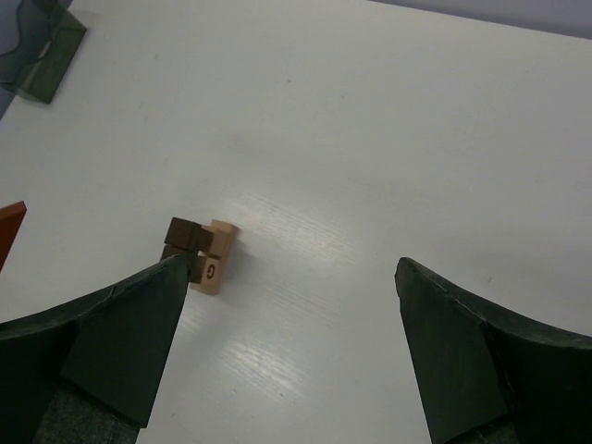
Query: How far away does the box at 42,46 sit from the point where this was shot? Use centimetres. Round it.
Result: ~65 cm
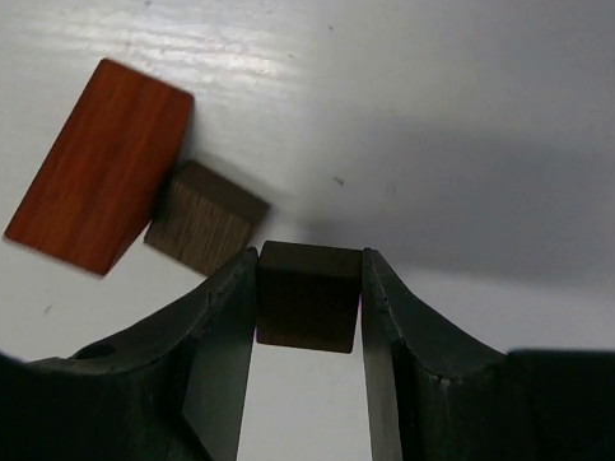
Query: How far away does the loose cube at 205,219 sit from the point where this was shot? Use centimetres. Round it.
Result: ~16 cm
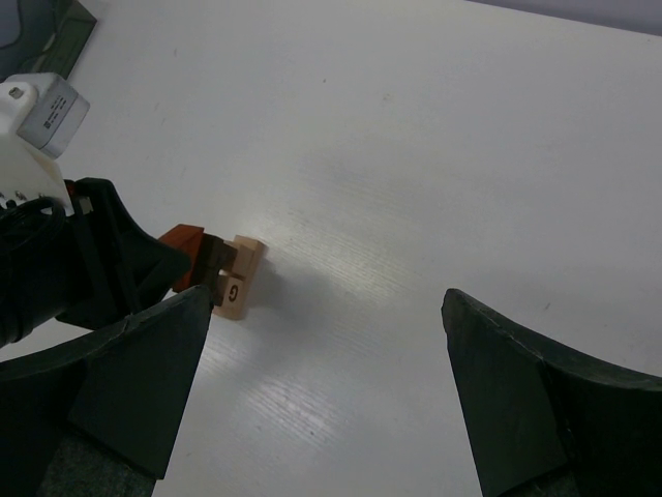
Query: How far away does the tower at 238,282 sit from the point where this was shot? Use centimetres. Round it.
Result: ~42 cm
